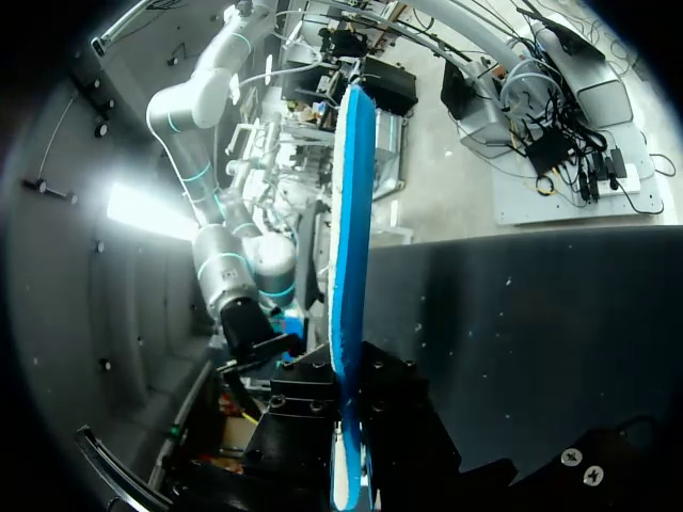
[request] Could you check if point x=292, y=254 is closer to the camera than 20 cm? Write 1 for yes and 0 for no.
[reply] 0
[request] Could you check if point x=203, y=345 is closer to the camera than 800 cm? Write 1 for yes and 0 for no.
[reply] 1
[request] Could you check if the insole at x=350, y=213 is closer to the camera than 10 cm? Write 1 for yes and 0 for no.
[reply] 1
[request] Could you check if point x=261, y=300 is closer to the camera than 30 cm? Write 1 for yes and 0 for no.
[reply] 0
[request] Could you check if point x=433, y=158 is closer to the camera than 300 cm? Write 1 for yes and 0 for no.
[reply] 1
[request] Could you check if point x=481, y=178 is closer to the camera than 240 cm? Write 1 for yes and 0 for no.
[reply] 1
